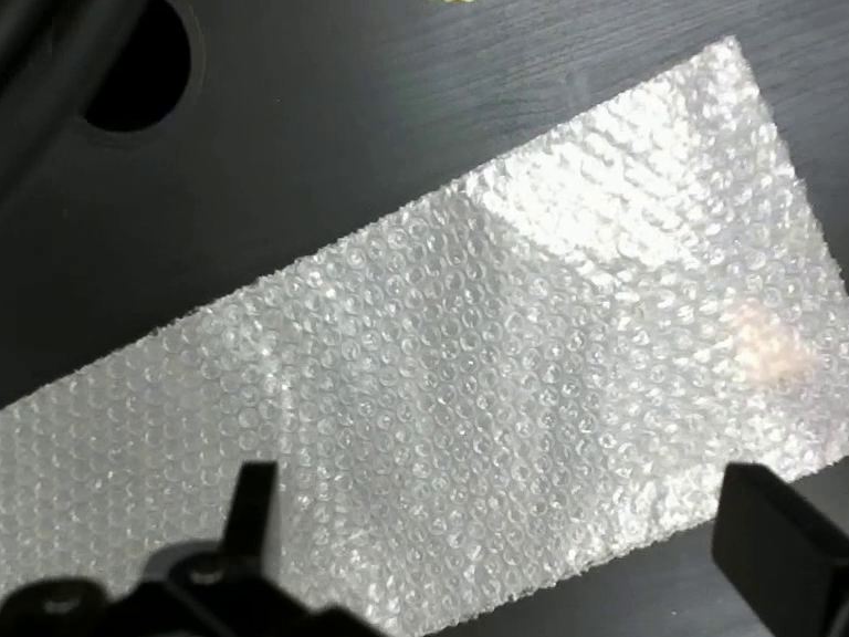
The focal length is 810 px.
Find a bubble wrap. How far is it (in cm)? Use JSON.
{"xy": [389, 375], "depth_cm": 42.9}
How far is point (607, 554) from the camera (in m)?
0.441
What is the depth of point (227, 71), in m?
0.415
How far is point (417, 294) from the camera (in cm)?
42.2
